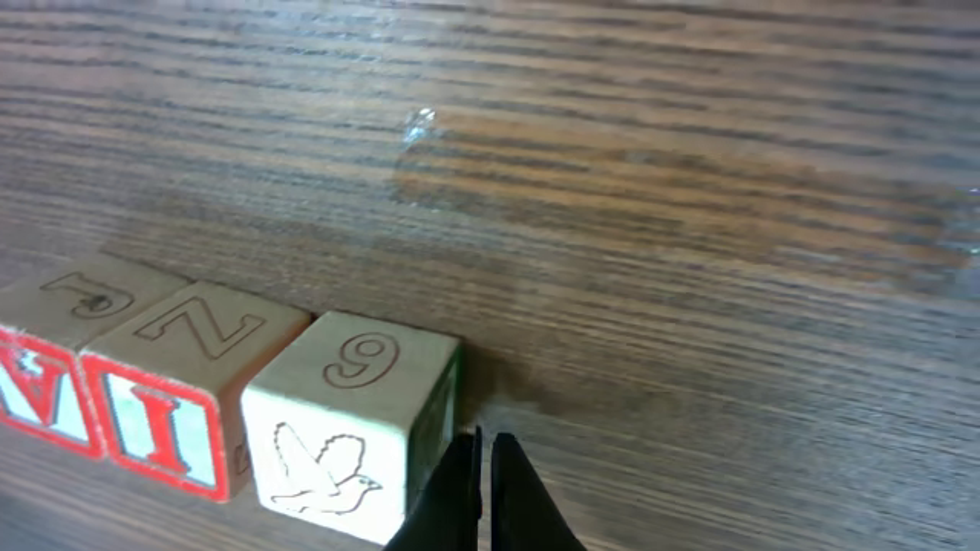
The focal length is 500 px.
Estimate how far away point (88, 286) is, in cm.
10.5
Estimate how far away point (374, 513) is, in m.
0.09
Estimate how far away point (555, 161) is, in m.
0.08
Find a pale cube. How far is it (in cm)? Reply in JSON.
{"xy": [345, 421], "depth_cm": 8.1}
